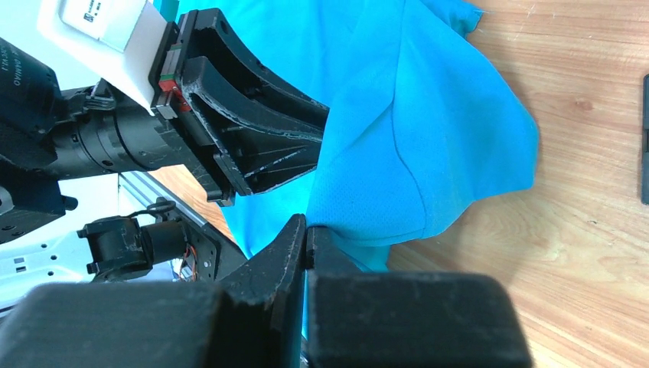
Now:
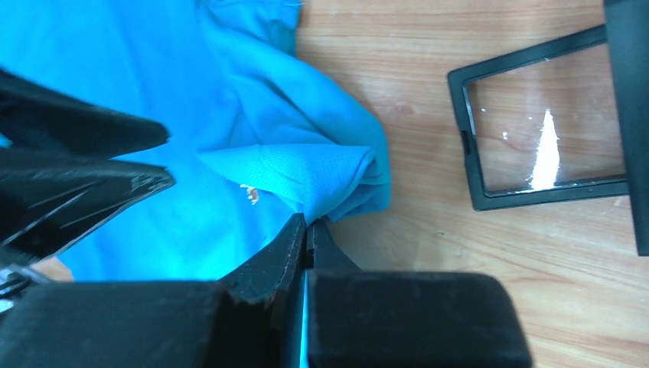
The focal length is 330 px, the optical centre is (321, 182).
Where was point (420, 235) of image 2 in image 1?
[570, 220]
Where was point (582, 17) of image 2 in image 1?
out of view
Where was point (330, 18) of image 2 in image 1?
[526, 17]
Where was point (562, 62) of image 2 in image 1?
out of view
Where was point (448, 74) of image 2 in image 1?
[644, 77]
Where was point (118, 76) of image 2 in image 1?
[302, 47]
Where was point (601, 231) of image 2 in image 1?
out of view
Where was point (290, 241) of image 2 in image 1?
on the gripper
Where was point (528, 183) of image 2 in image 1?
out of view
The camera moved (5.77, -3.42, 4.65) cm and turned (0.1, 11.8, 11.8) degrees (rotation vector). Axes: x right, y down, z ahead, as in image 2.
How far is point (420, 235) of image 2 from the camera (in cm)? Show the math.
Match in image 1: (570, 220)
Lens distortion: small
With the camera's turn undone = (570, 220) rotated by (-0.1, -11.8, -11.8) degrees = (479, 177)
Parallax in x = 479 - 420 = 59 px
Pixels from centre = 479 - 321 = 158 px
Depth = (focal length * move right - pixels from centre * move ahead) / parallax = (330 * 5.77 - 158 * 4.65) / 59 = (1904.1 - 734.7) / 59 = 1169.4 / 59 = 19.8 cm
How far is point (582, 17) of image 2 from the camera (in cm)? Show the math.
Match in image 1: out of view, so can't triangulate
Depth ≈ 13.6 cm
